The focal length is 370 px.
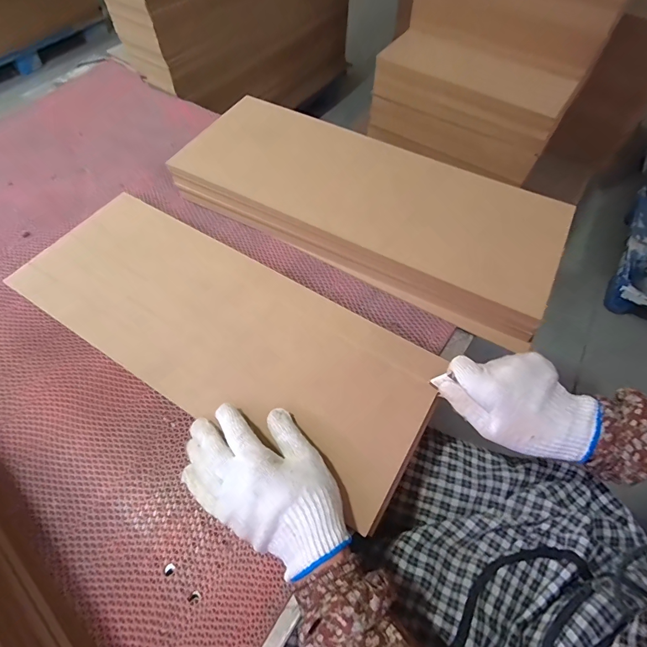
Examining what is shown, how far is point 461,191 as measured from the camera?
511mm

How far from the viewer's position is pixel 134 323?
44.1cm

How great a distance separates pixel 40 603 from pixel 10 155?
0.66m

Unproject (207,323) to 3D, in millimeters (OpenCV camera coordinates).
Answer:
(-140, 0, 448)

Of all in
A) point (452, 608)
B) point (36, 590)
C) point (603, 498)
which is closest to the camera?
point (36, 590)

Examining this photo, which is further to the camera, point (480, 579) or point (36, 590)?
point (480, 579)

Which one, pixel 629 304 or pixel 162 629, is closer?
pixel 162 629

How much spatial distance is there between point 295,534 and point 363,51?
6.272ft

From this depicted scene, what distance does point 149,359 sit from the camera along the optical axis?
42.4cm

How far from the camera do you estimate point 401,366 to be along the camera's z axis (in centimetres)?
42.1

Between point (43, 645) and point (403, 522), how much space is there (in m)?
0.33

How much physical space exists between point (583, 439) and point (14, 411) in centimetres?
57.9

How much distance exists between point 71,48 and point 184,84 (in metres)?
1.30

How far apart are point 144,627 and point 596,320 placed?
4.670 feet

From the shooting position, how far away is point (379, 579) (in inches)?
11.71

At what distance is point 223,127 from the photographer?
55.8 cm

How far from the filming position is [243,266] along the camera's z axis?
0.48 metres

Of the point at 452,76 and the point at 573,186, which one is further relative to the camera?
the point at 573,186

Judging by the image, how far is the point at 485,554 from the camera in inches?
14.98

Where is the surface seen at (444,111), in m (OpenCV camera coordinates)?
(0.332, -0.583, 1.018)

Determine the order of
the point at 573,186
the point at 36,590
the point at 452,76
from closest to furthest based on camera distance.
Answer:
the point at 36,590
the point at 452,76
the point at 573,186

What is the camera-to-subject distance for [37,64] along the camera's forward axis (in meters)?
1.87

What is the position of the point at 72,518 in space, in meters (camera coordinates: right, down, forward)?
(-0.242, 0.188, 0.357)
